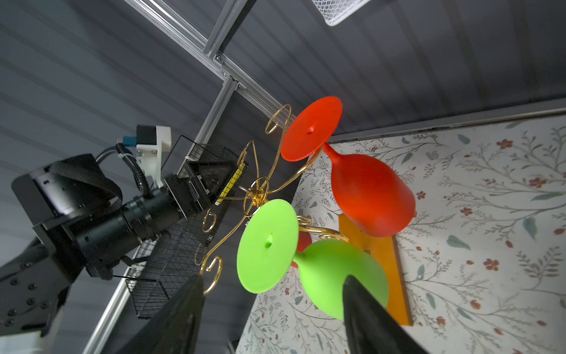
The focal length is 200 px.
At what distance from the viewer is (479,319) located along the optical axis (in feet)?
0.929

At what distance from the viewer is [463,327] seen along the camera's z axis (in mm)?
291

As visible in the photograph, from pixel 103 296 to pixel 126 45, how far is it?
0.586m

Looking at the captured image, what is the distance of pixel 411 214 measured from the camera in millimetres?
270

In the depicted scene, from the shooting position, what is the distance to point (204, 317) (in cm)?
62.1

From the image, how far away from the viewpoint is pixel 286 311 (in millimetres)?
543

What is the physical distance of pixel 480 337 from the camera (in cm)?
27.5

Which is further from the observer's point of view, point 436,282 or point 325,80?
point 325,80

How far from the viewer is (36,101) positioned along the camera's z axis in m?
0.419

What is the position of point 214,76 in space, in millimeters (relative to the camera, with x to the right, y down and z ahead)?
(-179, -279, 615)

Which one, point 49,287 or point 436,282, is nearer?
point 49,287

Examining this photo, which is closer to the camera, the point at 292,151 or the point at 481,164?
the point at 292,151

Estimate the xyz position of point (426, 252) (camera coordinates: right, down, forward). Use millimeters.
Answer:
(282, 137, 361)

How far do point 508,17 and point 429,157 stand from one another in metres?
0.230

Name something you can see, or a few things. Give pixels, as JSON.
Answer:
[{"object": "green glass", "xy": [337, 276]}]

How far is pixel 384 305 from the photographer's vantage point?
6.98 inches

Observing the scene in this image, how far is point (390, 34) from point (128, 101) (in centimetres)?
59.6

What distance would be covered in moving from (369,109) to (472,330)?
0.453 meters
